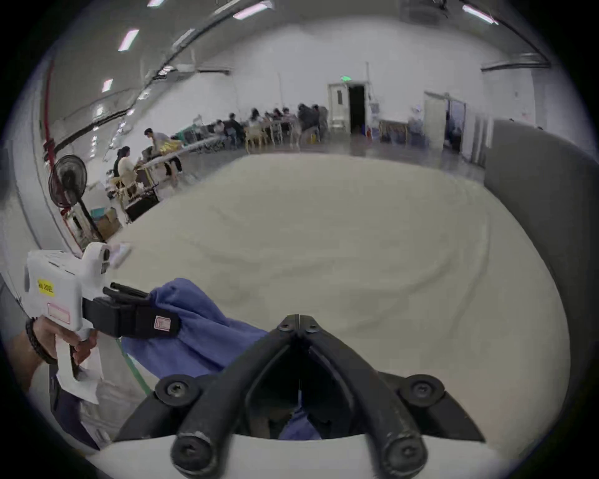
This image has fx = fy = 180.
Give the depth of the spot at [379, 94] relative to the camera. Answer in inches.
It's 173.3 in away.
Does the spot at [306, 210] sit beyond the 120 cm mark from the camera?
No.
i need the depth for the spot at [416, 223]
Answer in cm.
It's roughly 49.9 cm from the lens.
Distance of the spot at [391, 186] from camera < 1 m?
Yes.
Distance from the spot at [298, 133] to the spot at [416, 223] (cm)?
roughly 484.1 cm
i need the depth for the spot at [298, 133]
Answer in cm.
The spot at [298, 133] sits about 436.1 cm away.
